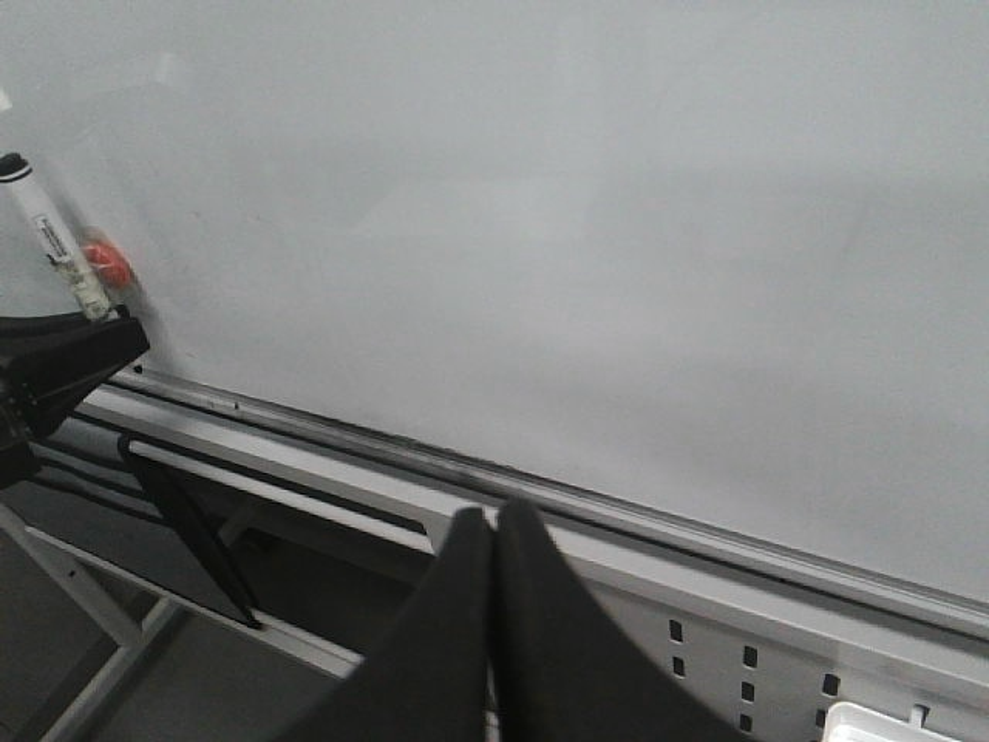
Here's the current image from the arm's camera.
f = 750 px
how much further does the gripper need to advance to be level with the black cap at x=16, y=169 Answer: That'd be 29 cm.
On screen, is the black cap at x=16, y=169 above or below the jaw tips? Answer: In the image, the black cap at x=16, y=169 is above the jaw tips.
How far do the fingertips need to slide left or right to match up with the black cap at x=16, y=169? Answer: Maybe 24 cm to the left.
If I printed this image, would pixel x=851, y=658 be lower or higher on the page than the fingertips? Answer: Pixel x=851, y=658 is lower in the image.
